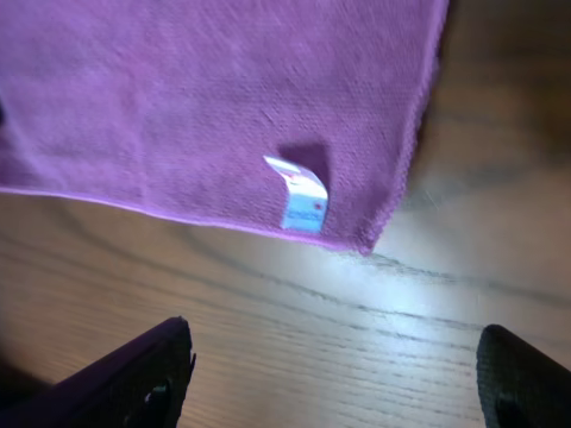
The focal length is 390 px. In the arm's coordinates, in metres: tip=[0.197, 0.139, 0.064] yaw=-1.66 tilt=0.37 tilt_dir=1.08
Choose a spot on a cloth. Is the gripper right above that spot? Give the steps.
Cloth: pixel (152, 90)
Spot straight below the gripper: (394, 246)
Error right in the image ≈ -0.121 m
Error up in the image ≈ 0.063 m
Image right, in the arm's axes = (cos(yaw), sin(yaw)) = (cos(-1.66), sin(-1.66)) = (-0.089, -0.996)
Image up, in the arm's axes = (-sin(yaw), cos(yaw)) = (0.996, -0.089)
Move = error right * image right + error up * image up = -0.121 * (-0.089, -0.996) + 0.063 * (0.996, -0.089) = (0.074, 0.115) m
Target = tip + move = (0.197, 0.139) + (0.074, 0.115) = (0.271, 0.254) m
Distance to move = sqrt(0.074^2 + 0.115^2) = 0.137 m
Lined up (within 0.02 m)? 0.137 >= 0.02, so no
